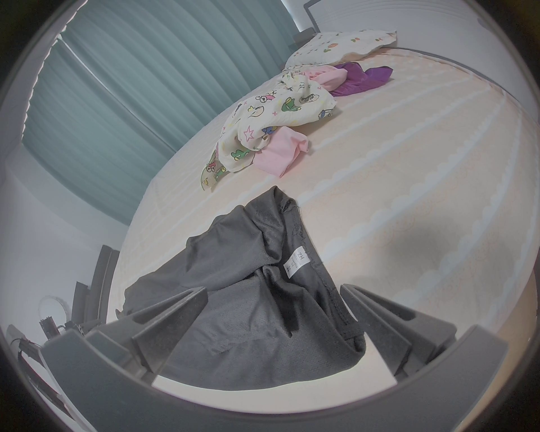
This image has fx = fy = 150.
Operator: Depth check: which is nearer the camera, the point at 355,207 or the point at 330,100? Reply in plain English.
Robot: Of the point at 355,207 and the point at 330,100, the one in front from the camera's view is the point at 355,207.
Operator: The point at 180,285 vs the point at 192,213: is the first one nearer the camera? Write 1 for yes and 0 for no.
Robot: 1
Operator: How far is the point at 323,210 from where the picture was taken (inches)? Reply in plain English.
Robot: The point at 323,210 lies at roughly 6.6 inches from the camera.
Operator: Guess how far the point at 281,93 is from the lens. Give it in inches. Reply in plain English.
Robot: The point at 281,93 lies at roughly 9.9 inches from the camera.
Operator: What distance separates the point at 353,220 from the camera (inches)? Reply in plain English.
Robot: The distance from the camera to the point at 353,220 comes out to 5.6 inches.
